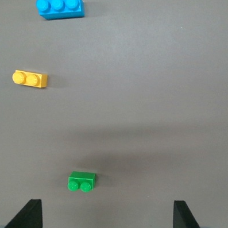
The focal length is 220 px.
Q1. Could you estimate how far the spot at x=64, y=219 is from the camera?
A. 0.617 metres B. 2.530 metres C. 1.581 metres D. 0.988 metres
A1. A

Q2. For this image, determine the depth of the green two-stud brick @ x=82, y=181.
A. 0.813 metres B. 0.552 metres C. 0.374 metres D. 0.254 metres
A2. B

Q3. Does the blue three-stud brick @ x=60, y=7 appear deeper in the image than the spot at x=205, y=153?
A. No B. Yes
A3. A

Q4. is the camera less than 0.3 metres away from the yellow block @ x=29, y=79
A. No B. Yes
A4. A

Q5. Which is closer: the spot at x=41, y=15, the spot at x=121, y=192?
A. the spot at x=41, y=15 B. the spot at x=121, y=192
A5. A

Q6. Is distance camera to the spot at x=155, y=55 smaller than 1.2 metres?
A. Yes B. No
A6. A

